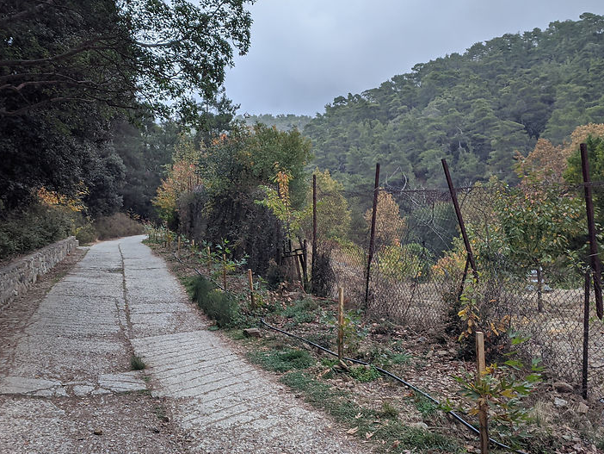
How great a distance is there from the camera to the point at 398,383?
4.32 metres

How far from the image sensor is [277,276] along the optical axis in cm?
863

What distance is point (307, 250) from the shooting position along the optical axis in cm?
877

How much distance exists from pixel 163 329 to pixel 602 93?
50264mm

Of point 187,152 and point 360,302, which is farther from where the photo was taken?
point 187,152

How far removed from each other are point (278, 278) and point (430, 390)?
4.80m

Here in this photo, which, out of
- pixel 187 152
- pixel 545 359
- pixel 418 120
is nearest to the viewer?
pixel 545 359

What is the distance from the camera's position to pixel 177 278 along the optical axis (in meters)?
10.7

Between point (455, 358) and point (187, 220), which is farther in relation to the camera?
point (187, 220)

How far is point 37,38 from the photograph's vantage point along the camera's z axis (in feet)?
22.7

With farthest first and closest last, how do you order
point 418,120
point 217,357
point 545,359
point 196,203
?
point 418,120
point 196,203
point 217,357
point 545,359

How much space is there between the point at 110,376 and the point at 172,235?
1229 centimetres

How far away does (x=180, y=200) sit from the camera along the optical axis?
54.1ft

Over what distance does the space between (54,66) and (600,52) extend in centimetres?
6277

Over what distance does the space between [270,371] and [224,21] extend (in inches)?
197

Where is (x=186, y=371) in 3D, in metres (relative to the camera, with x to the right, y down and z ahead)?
(-1.29, 1.60, 4.88)

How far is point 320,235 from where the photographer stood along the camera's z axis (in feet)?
25.7

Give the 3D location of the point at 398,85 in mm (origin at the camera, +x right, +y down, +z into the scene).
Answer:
(17193, -25418, 79958)

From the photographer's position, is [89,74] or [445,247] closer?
[445,247]

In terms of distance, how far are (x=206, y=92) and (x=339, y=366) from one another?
4.54 metres

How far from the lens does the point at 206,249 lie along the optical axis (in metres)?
10.8

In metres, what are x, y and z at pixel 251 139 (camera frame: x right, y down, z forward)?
(-1.46, -2.50, 12.53)

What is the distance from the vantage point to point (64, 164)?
9.68 metres
